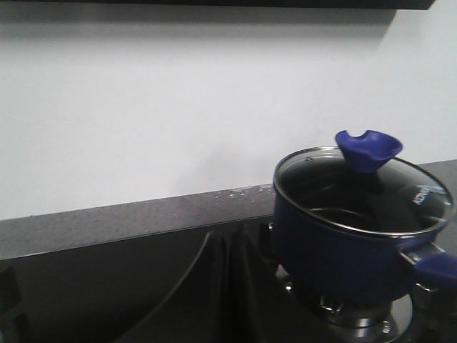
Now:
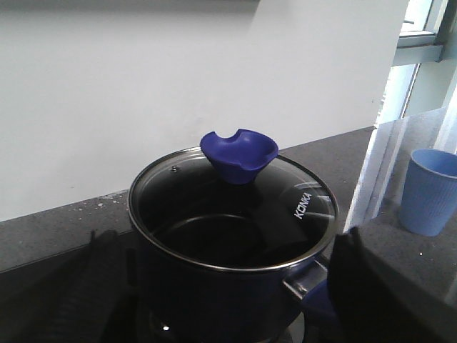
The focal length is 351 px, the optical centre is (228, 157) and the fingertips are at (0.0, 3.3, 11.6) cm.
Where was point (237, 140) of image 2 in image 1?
[365, 139]
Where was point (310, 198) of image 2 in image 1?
[429, 192]
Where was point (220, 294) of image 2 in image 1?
[344, 251]
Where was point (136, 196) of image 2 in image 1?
[279, 175]
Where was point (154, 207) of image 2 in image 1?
[293, 184]
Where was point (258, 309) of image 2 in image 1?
[374, 272]
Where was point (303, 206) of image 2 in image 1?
[422, 196]
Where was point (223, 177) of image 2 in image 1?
[352, 166]
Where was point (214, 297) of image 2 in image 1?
[339, 254]
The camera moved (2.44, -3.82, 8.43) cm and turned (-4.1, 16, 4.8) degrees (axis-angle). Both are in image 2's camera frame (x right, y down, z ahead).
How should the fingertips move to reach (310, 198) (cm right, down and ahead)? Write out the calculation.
In image 1: (429, 192)
Lens distortion: small
Without the rotation = (429, 192) rotated by (4.1, -16, -4.8) degrees = (315, 153)
Parallax in y = 153 - 198 = -45 px
Pixels from centre = 153 - 157 = -4 px
Depth = (focal length * move down - pixels from centre * move ahead) / parallax = (351 * (-3.82) - (-4) * 8.43) / (-45) = (-1340.82 - (-33.72)) / (-45) = -1307.1 / (-45) = 29.0 cm
Right of the camera = (x - centre x) * depth / focal length = (310 - 228) * 29.0 / 351 = 6.8 cm
Down from the camera = (y - centre y) * depth / focal length = (198 - 157) * 29.0 / 351 = 3.4 cm
From the fingertips = (right, down, depth) - fingertips = (6.8, 3.4, 29.0) - (0.0, 3.3, 11.6) = (6.8, 0.1, 17.4) cm
Between the fingers? no
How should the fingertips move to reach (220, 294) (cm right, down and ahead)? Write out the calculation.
In image 1: (344, 251)
Lens distortion: small
Without the rotation = (344, 251) rotated by (4.1, -16, -4.8) degrees = (247, 215)
Parallax in y = 215 - 294 = -79 px
Pixels from centre = 215 - 157 = 58 px
Depth = (focal length * move down - pixels from centre * move ahead) / parallax = (351 * (-3.82) - 58 * 8.43) / (-79) = (-1340.82 - 488.94) / (-79) = -1829.76 / (-79) = 23.2 cm
Right of the camera = (x - centre x) * depth / focal length = (220 - 228) * 23.2 / 351 = -0.5 cm
Down from the camera = (y - centre y) * depth / focal length = (294 - 157) * 23.2 / 351 = 9.1 cm
From the fingertips = (right, down, depth) - fingertips = (-0.5, 9.1, 23.2) - (0.0, 3.3, 11.6) = (-0.5, 5.8, 11.6) cm
Between the fingers? no
